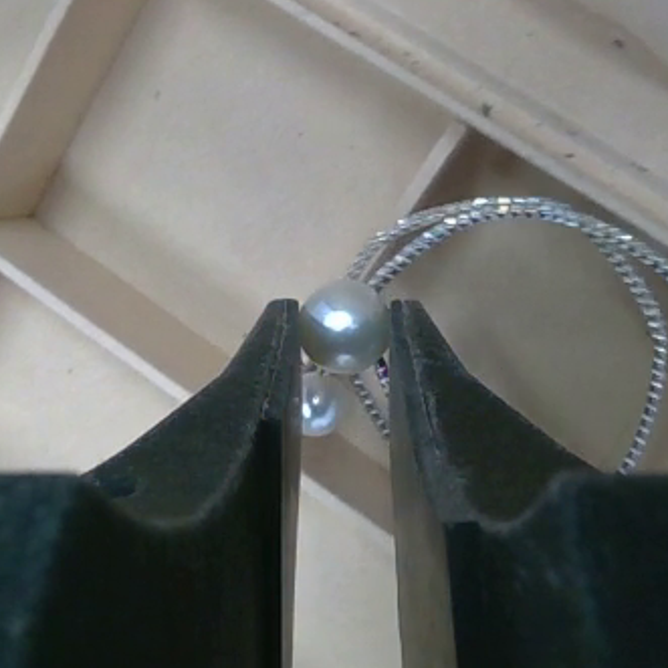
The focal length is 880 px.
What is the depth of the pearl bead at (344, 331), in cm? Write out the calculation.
Actual size ≈ 1.5 cm
Opposite edges: (344, 279), (344, 372)
Size in the image = 372 − 279 = 93 px
Distance = focal length × actual size / size in the image = 880 × 1.5 / 93 = 14.2 cm
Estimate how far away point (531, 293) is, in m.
0.201
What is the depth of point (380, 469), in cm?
20.1
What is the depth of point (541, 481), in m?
0.075
